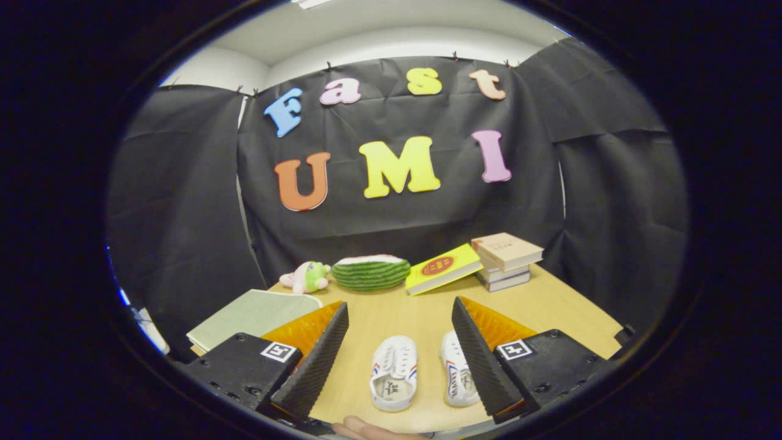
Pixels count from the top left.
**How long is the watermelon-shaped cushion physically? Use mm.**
289

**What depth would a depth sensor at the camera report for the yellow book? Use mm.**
656

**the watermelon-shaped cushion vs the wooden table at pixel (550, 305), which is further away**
watermelon-shaped cushion

